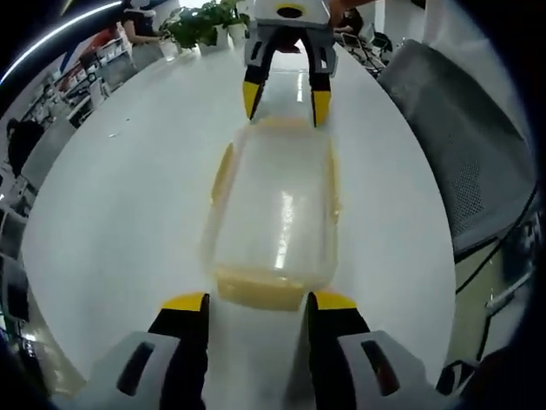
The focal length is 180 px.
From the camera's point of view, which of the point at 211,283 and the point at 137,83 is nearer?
the point at 211,283

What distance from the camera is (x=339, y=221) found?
0.156 m

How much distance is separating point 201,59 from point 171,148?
566 millimetres

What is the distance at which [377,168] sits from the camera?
0.596 feet

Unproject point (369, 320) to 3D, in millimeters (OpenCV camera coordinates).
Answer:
(78, 92, 111)

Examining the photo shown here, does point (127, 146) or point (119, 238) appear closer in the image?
point (119, 238)

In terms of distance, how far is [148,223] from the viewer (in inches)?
6.61

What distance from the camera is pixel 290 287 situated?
13.1cm

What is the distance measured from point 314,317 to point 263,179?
13.6cm

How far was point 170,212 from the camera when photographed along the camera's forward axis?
0.172 m

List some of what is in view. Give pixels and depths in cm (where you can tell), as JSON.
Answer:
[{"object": "white table", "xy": [125, 197], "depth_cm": 19.1}, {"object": "grey mesh chair", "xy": [463, 154]}, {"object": "clear plastic food container", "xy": [273, 214]}]

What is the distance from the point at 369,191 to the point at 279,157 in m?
0.101

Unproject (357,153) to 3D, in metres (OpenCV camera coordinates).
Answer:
(0.099, -0.061, 0.194)

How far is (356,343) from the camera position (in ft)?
0.171

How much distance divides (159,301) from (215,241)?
0.082 metres

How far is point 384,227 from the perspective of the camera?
149 mm

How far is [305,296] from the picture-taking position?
126 mm

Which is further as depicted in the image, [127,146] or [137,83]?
[137,83]
